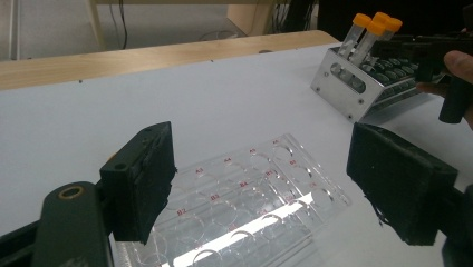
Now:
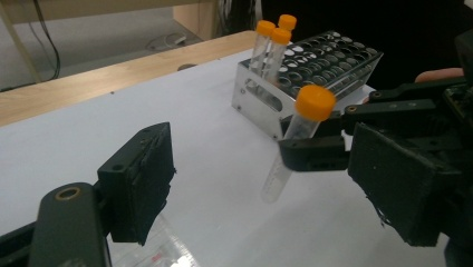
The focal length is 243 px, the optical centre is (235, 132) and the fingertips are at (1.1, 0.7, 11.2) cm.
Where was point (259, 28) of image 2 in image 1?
[357, 19]
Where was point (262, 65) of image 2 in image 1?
[349, 53]
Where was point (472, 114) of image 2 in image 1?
out of view
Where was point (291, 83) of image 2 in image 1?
[376, 71]
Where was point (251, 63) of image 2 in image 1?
[339, 51]
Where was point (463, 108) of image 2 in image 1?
out of view
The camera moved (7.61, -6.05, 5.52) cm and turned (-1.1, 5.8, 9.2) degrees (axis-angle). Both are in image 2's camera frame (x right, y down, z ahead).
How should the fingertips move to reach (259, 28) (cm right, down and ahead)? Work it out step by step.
Match in image 1: (357, 19)
Lens distortion: small
With the camera's turn undone = (357, 19) rotated by (1.1, -5.8, -9.2) degrees = (310, 2)
Shift in x = 310 - 259 = 51 px
Pixels from centre = 310 - 235 = 75 px
Depth = (focal length * move right - pixels from centre * move ahead) / shift = (243 * 7.61 - 75 * 5.52) / 51 = (1849.23 - 414) / 51 = 1435.23 / 51 = 28.1 cm
Right of the camera: about 2.8 cm
Down from the camera: about -12.3 cm
Offset = (right, down, depth) - fingertips = (2.8, -12.3, 28.1) - (1.1, 0.7, 11.2) = (1.7, -13.0, 16.9) cm
Would the fingertips close on that exact spot? no
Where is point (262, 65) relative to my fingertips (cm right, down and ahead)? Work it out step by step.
Match in image 1: (349, 53)
Lens distortion: small
With the camera's turn undone = (349, 53) rotated by (1.1, -5.8, -9.2) degrees = (307, 36)
Shift in x = 307 - 262 = 45 px
Pixels from centre = 307 - 235 = 72 px
Depth = (focal length * move right - pixels from centre * move ahead) / shift = (243 * 7.61 - 72 * 5.52) / 45 = (1849.23 - 397.44) / 45 = 1451.79 / 45 = 32.3 cm
Right of the camera: about 3.7 cm
Down from the camera: about -9.1 cm
Offset = (right, down, depth) - fingertips = (3.7, -9.1, 32.3) - (1.1, 0.7, 11.2) = (2.6, -9.8, 21.1) cm
Would the fingertips close on that exact spot? no
